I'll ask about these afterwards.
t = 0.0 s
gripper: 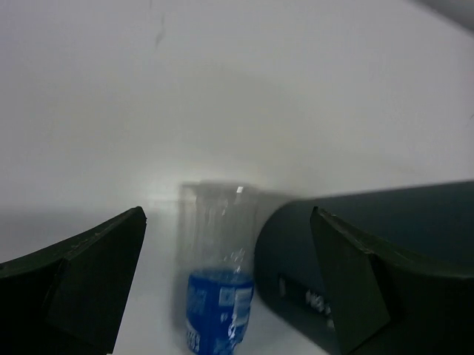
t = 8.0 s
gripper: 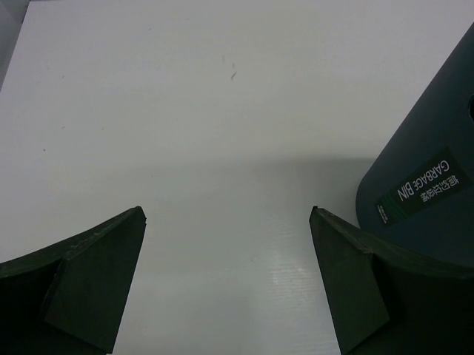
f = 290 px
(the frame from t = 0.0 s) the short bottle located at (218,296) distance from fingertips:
15 cm
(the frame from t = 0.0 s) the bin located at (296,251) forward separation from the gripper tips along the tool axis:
4 cm
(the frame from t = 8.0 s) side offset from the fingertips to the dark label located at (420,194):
right 14 cm
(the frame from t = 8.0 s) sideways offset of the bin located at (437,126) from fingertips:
right 13 cm
